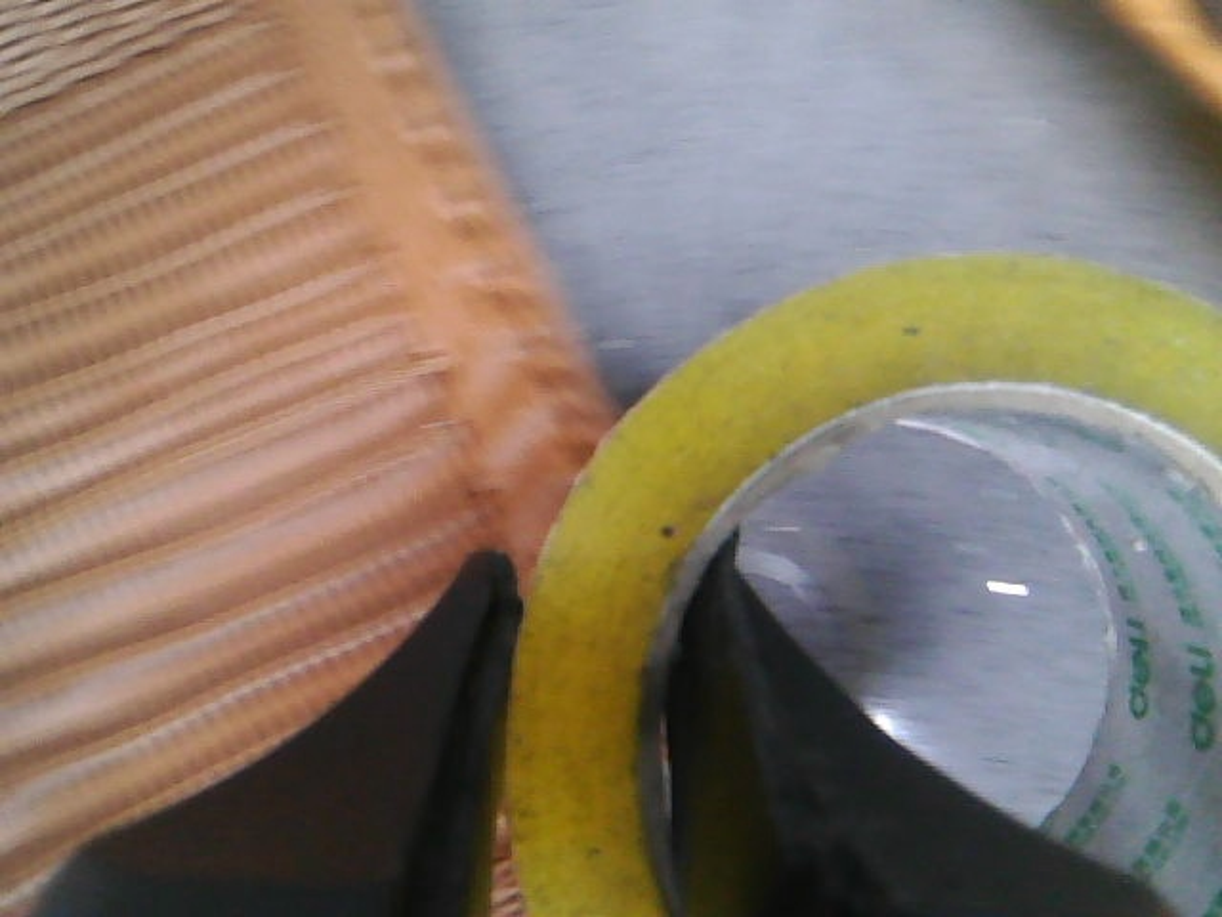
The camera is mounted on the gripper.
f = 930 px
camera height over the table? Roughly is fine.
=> around 28 centimeters
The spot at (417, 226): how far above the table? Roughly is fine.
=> around 2 centimeters
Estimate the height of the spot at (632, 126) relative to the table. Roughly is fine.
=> around 0 centimeters
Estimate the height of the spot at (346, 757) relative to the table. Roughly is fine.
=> around 21 centimeters
